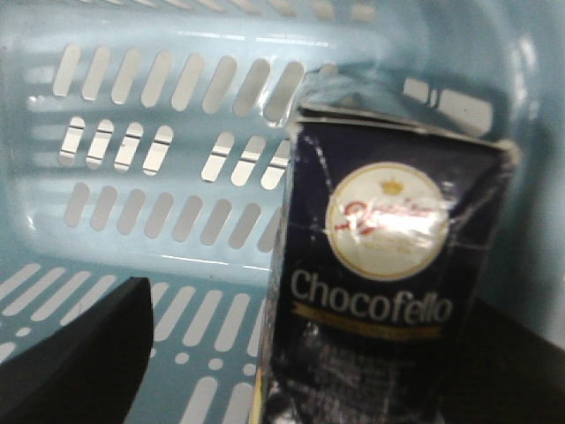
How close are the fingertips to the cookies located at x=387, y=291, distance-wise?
approx. 4.6 cm
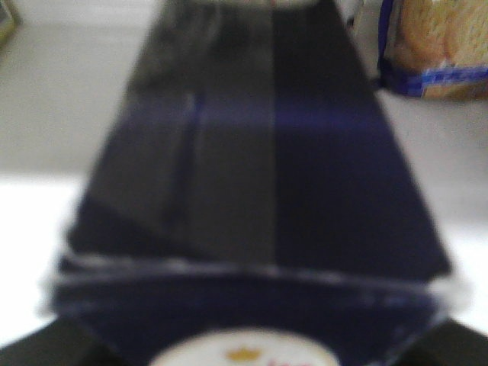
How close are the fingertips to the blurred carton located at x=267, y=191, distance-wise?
approx. 5.9 cm
